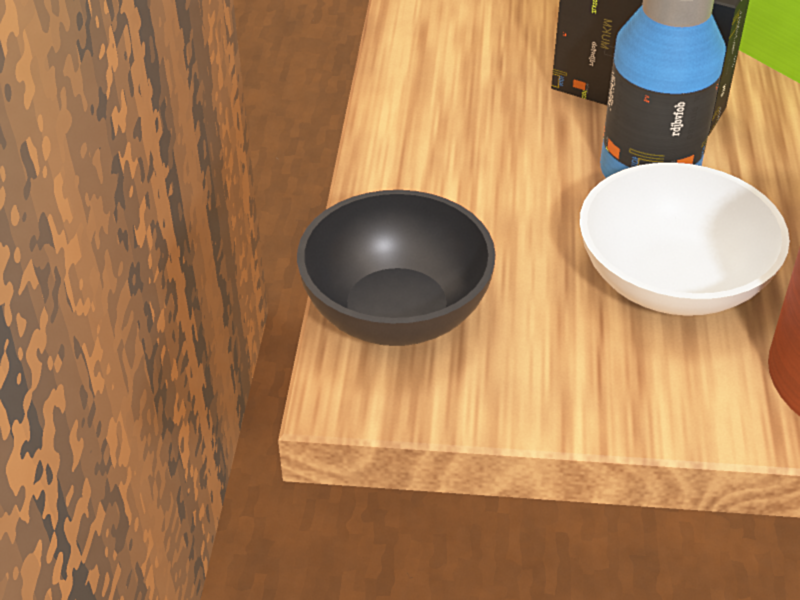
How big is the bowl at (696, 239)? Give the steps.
Actual size ≈ 8.6 cm
Edges: (583, 239), (788, 239)
Apparent size = 788 − 583 = 205 px
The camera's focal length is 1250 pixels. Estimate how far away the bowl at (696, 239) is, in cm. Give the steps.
Distance from the camera = focal length × actual size / apparent size = 1250 × 8.6 / 205 = 52.4 cm
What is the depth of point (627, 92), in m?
0.560
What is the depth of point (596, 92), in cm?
64.1
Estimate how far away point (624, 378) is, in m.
0.509
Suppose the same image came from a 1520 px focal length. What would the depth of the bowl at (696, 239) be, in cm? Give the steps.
Distance from the camera = focal length × actual size / apparent size = 1520 × 8.6 / 205 = 63.8 cm
